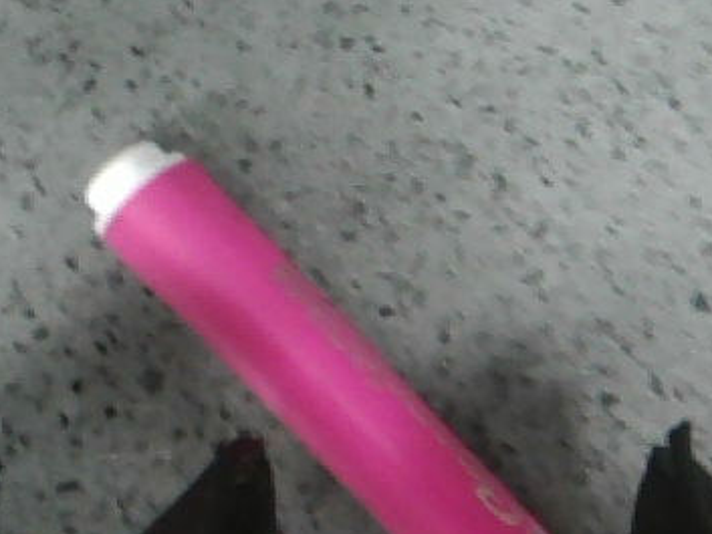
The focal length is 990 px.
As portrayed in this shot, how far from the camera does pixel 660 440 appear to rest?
0.474 ft

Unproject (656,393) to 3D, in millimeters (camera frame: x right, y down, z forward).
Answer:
(45, 19, 145)

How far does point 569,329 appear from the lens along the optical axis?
0.145 meters

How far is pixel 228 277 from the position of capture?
0.127 m

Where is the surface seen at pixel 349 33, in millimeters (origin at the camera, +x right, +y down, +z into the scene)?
(-1, -34, 146)

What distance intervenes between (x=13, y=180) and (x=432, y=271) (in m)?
0.058

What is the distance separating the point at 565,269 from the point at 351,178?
0.034m

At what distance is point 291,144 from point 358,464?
0.046 meters

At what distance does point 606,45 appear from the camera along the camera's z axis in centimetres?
15.0

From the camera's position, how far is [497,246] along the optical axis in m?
0.145

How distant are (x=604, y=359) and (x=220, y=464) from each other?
0.064m

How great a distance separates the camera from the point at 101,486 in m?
0.137

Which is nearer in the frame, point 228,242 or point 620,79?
point 228,242

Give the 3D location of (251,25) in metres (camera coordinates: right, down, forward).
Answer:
(-0.015, -0.035, 0.145)

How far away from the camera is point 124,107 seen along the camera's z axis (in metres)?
0.142

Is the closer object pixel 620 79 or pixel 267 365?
pixel 267 365

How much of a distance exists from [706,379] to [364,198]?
5.8cm

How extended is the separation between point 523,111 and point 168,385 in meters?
0.064

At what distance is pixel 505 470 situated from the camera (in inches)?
5.61

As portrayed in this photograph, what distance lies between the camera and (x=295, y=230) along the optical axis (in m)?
0.143
